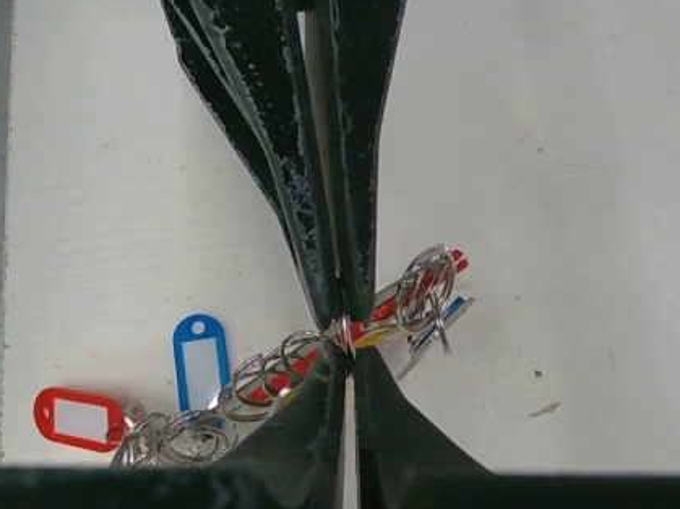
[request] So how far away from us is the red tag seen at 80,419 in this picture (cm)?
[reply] 26.1 cm
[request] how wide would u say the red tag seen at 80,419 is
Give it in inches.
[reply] 0.9 in
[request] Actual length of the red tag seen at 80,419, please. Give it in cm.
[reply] 3.9 cm
